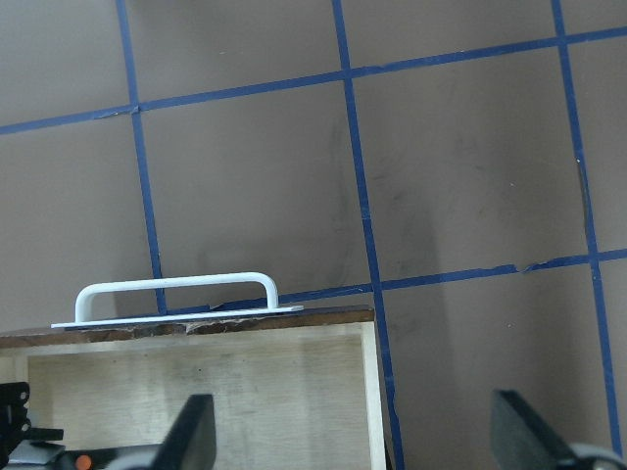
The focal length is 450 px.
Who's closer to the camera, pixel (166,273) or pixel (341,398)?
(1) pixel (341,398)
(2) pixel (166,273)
1
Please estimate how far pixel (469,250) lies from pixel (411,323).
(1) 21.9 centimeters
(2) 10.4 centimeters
2
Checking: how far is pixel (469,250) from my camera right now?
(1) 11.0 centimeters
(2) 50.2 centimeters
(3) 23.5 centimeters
2
